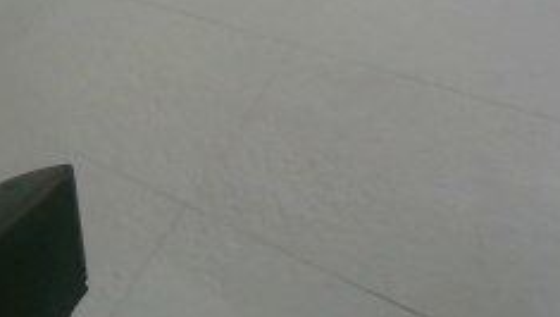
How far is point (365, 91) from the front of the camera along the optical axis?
0.736 feet

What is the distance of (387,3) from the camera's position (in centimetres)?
25.0

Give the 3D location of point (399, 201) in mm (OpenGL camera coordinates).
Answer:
(45, -16, -195)

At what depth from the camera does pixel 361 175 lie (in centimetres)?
20.4

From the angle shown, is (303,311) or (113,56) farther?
(113,56)

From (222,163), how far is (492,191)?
0.11 metres

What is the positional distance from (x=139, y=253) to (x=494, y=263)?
0.13 m

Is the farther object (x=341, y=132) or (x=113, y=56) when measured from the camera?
(x=113, y=56)

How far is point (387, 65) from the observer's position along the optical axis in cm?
23.0

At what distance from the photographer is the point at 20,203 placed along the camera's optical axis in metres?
0.07

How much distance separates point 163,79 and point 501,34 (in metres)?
0.16

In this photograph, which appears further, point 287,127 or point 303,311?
point 287,127

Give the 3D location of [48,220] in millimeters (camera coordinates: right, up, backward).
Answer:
(-35, -9, -79)

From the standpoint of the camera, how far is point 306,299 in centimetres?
18.3

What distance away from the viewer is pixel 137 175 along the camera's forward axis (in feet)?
0.73

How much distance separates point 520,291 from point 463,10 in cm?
13.3

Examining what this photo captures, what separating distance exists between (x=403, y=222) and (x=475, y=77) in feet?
0.24

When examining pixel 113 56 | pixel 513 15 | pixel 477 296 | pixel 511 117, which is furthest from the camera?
pixel 113 56

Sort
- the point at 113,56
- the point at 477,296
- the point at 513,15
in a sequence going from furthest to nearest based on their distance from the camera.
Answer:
the point at 113,56 → the point at 513,15 → the point at 477,296

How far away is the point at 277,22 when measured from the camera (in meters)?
0.26

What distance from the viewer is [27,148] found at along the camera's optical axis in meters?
0.24

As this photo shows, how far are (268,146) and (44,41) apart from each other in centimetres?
14.8

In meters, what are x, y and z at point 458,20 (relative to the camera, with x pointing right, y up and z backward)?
(0.083, 0.064, -0.237)
